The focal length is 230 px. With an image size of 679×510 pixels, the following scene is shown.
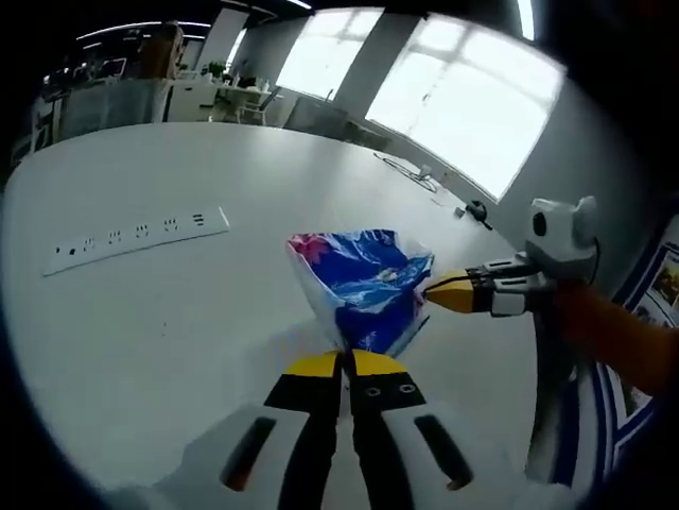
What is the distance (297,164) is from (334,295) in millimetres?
509

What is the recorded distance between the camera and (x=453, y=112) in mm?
1709

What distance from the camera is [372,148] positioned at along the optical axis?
2.079m

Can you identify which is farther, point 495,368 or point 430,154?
point 430,154

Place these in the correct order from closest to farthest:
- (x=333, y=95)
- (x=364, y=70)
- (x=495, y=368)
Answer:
(x=495, y=368), (x=364, y=70), (x=333, y=95)

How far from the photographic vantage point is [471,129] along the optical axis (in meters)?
1.649

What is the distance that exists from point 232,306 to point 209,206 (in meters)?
0.174

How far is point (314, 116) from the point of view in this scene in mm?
1695

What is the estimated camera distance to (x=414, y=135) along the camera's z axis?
80.55 inches

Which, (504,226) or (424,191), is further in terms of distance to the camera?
(504,226)

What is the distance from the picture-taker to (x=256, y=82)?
247.8cm

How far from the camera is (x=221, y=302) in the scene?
190mm

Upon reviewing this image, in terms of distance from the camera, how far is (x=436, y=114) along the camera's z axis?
1827mm

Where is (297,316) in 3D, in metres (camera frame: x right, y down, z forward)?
(-0.050, 0.065, 0.220)

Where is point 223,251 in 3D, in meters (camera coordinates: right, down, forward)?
(-0.145, -0.002, 0.237)

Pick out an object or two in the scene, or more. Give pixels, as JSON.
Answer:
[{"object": "white power strip", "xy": [138, 239]}, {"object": "white table", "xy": [159, 329]}]

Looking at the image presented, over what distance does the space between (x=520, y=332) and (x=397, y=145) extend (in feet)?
7.212

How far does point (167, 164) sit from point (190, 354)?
37.9cm
